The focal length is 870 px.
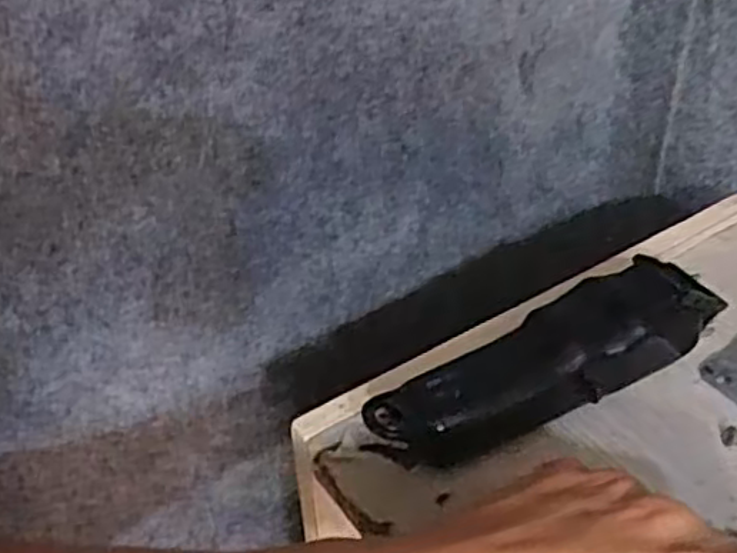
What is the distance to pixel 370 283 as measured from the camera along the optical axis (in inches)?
22.22

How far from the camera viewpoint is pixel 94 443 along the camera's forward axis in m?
0.500

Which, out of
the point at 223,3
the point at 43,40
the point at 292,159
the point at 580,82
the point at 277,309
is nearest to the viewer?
the point at 43,40

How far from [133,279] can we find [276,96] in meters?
0.119

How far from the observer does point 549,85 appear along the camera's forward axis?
57.3 cm

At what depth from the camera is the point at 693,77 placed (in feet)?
1.782

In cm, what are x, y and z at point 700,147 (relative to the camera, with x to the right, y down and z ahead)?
(21.7, -8.4, 55.8)

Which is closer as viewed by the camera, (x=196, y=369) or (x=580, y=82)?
(x=196, y=369)

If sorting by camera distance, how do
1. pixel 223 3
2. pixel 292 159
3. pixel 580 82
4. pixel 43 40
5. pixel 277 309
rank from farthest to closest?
1. pixel 580 82
2. pixel 277 309
3. pixel 292 159
4. pixel 223 3
5. pixel 43 40

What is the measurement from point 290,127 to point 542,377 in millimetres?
192

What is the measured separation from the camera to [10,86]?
370mm

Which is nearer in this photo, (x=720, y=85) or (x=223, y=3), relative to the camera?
(x=223, y=3)

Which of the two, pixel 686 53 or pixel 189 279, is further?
pixel 686 53

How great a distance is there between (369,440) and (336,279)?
0.595 feet

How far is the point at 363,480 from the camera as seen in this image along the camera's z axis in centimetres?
36.9

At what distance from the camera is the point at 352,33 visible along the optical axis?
0.456 metres

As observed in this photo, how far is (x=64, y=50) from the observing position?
0.375 metres

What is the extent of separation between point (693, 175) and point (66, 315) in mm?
399

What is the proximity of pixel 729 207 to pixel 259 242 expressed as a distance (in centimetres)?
26.5

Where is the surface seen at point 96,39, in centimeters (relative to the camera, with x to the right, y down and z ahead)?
(-11.6, -10.2, 38.0)

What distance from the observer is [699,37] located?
1.733 feet

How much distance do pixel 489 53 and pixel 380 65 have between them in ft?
0.275

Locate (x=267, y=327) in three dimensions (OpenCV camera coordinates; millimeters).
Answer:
(-60, 31, 526)
